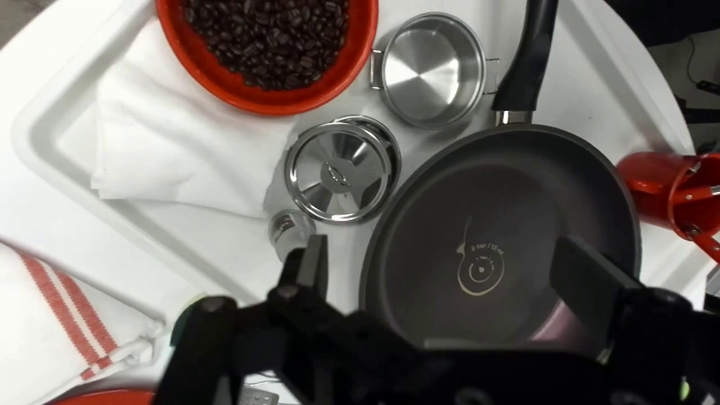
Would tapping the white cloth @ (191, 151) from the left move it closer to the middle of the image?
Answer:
yes
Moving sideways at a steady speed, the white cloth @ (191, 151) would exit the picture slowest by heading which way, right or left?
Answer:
right
